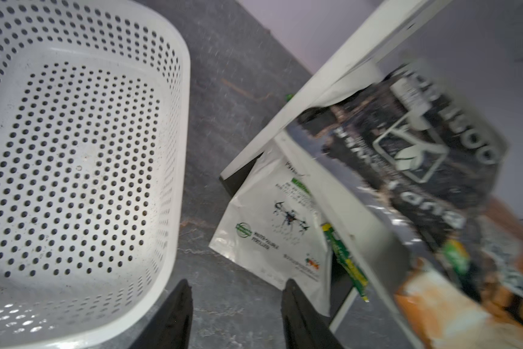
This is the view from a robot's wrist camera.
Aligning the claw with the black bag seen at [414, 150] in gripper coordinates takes 168 mm to the right and 22 mm up.
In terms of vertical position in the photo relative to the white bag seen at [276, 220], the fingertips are further down.
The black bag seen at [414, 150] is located 209 mm from the end effector's fingertips.
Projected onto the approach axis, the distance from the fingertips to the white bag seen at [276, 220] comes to 195 mm.
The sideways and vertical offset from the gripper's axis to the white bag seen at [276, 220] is 62 mm to the right and 112 mm down.
